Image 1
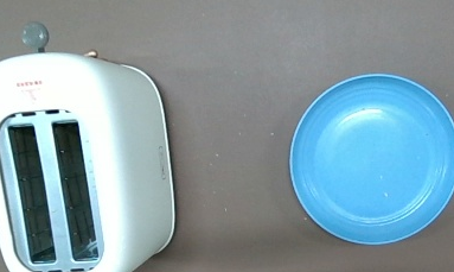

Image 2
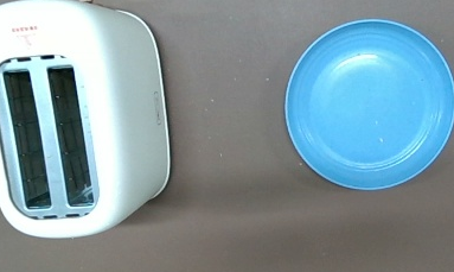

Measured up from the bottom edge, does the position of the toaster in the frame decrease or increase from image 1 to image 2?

increase

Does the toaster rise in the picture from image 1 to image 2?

yes

